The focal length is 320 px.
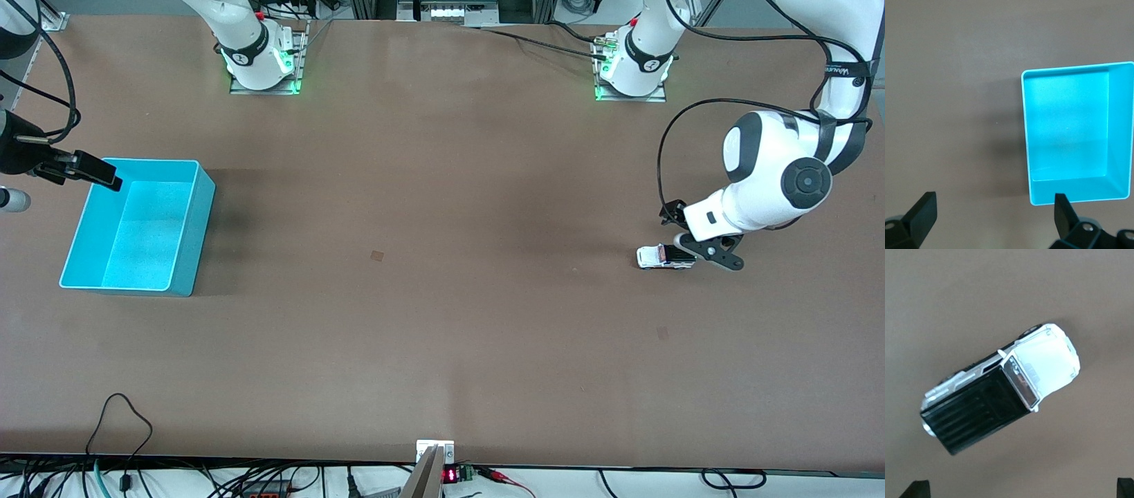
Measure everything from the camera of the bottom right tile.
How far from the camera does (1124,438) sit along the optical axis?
0.291 meters

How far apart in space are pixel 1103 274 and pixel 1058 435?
149mm

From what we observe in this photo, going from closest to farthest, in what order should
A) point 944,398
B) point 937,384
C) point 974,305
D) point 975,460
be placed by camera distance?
point 944,398
point 974,305
point 937,384
point 975,460

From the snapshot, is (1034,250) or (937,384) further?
(937,384)

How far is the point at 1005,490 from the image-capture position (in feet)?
1.025

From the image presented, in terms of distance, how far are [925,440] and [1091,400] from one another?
0.509ft

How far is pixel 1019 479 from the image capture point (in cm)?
30.8

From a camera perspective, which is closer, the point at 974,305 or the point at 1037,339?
the point at 1037,339

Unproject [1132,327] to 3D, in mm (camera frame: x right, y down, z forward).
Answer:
(105, -39, 259)

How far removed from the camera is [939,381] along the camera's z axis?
0.282 m

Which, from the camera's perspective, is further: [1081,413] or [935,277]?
[1081,413]

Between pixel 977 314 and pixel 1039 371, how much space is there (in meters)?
0.071

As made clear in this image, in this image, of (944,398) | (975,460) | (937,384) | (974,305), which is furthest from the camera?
(975,460)

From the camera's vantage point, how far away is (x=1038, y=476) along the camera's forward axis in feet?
1.006

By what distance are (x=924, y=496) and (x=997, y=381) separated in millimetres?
100

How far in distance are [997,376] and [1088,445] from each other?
0.409ft

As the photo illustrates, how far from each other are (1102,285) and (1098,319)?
0.028 m

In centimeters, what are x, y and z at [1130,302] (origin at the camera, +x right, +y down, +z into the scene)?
(10.1, -6.0, 25.3)

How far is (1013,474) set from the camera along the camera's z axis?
1.007 ft

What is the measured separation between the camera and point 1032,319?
0.263 m

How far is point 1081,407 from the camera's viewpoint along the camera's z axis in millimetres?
284

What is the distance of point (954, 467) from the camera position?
307 mm

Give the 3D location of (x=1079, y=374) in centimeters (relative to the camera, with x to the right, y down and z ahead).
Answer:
(6.2, 0.1, 27.4)
